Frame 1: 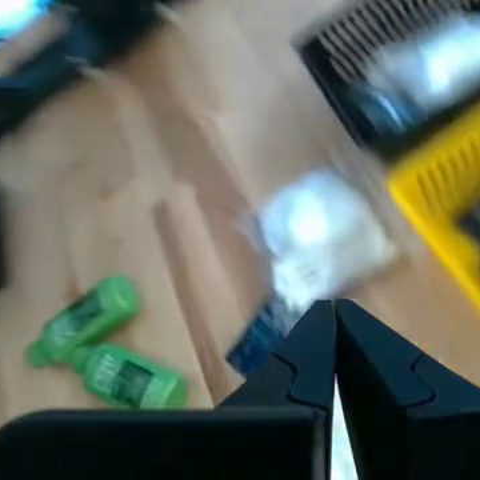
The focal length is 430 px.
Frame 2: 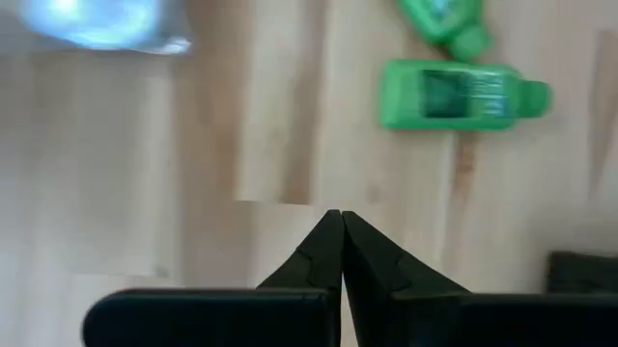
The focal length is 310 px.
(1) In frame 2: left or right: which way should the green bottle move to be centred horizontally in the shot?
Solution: left
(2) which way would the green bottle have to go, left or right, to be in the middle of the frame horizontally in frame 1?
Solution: right
